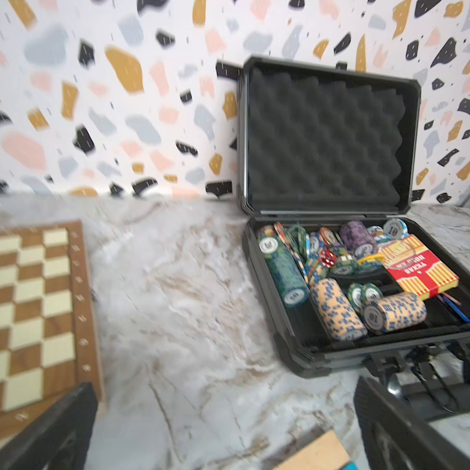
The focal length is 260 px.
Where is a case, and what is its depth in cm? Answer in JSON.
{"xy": [328, 131], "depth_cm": 43.9}
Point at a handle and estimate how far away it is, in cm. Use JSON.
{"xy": [437, 400], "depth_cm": 27.2}
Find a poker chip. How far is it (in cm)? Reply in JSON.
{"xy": [395, 227], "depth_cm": 43.3}
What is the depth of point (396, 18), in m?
0.41
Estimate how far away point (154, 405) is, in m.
0.25
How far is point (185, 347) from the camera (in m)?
0.29
